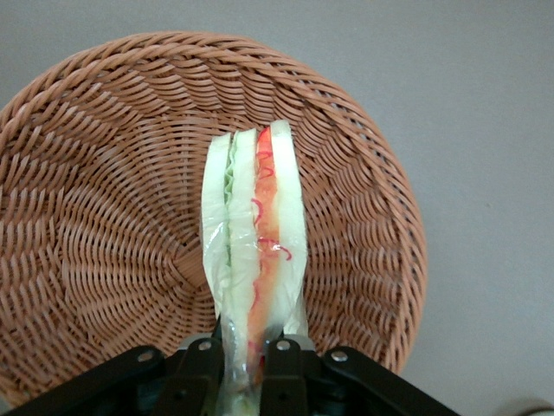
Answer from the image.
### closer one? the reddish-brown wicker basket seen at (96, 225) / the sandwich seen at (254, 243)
sandwich

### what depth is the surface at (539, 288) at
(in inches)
10.5

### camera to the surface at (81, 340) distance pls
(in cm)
25.4

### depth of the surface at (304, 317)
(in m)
0.148

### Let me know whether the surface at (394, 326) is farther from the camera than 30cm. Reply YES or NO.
NO

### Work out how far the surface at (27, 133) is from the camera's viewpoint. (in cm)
20.0

